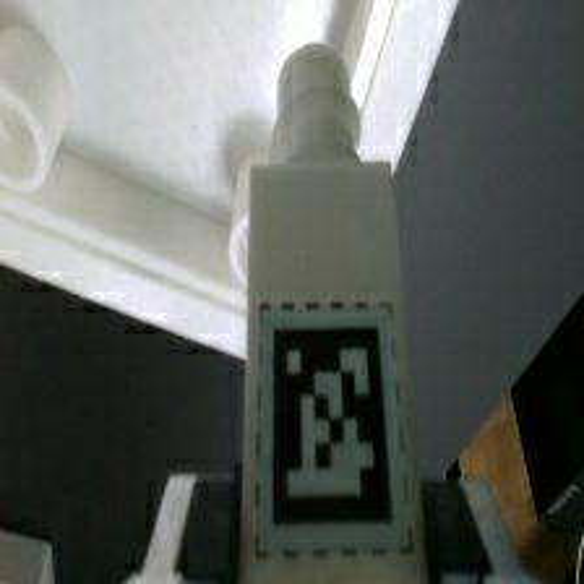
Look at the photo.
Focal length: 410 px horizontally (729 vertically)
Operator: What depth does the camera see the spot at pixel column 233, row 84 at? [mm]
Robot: The spot at pixel column 233, row 84 sits about 200mm away.
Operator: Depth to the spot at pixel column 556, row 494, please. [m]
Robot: Close to 0.963m.
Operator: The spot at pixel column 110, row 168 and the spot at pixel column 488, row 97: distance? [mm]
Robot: That's roughly 193mm.
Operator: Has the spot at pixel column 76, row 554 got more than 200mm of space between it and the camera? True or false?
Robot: True.
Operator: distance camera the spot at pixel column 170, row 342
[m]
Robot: Around 0.283m.
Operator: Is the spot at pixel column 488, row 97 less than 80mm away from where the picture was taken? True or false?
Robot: False.
